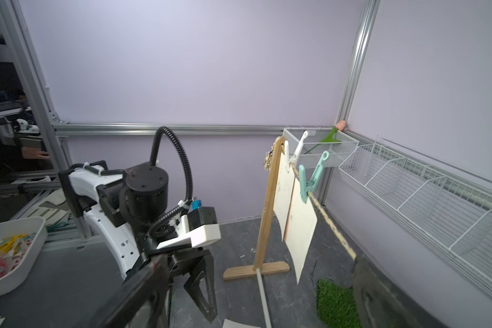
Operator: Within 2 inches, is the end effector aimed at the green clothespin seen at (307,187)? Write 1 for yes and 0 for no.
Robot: 0
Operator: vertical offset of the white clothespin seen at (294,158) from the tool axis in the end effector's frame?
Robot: 2.4 inches down
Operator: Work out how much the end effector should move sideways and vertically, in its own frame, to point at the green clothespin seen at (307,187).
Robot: 2.8 inches right, 2.6 inches down
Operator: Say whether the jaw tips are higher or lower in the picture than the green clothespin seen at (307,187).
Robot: lower
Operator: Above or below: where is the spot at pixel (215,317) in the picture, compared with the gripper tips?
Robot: below
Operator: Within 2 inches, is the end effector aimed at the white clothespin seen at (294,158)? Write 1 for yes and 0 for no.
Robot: 0
